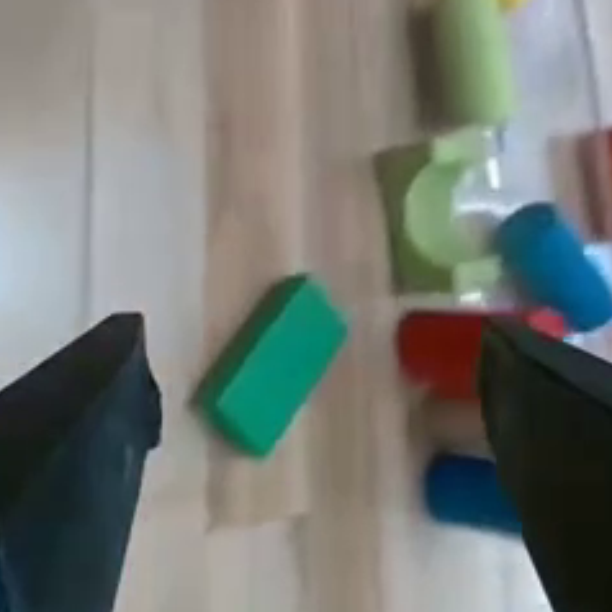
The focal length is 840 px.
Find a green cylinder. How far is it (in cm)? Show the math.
Location: (471, 32)
Opposite edges: (438, 59), (507, 51)
Apparent size = √((507 - 438)² + (59 - 51)²) = 69 px
True size ≈ 3.0 cm
Distance from the camera = focal length · true size / apparent size = 840 · 3.0 / 69 = 36.5 cm
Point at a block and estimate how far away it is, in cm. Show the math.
Location: (281, 348)
Opposite edges: (224, 434), (322, 290)
Apparent size = √((322 - 224)² + (434 - 290)²) = 174 px
True size ≈ 6.2 cm
Distance from the camera = focal length · true size / apparent size = 840 · 6.2 / 174 = 29.9 cm
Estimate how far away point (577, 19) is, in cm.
46.1
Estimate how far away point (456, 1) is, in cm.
35.6
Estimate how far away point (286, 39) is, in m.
0.327
